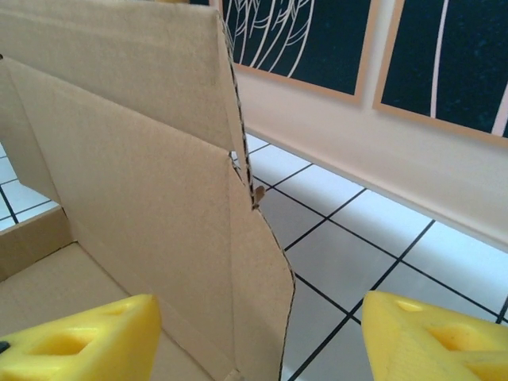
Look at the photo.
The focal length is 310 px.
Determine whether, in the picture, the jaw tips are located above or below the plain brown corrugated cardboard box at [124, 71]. below
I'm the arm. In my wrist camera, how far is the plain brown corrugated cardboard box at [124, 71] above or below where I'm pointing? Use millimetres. up 60 mm
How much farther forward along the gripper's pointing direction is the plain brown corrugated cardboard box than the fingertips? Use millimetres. around 78 mm
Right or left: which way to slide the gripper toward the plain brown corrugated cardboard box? left
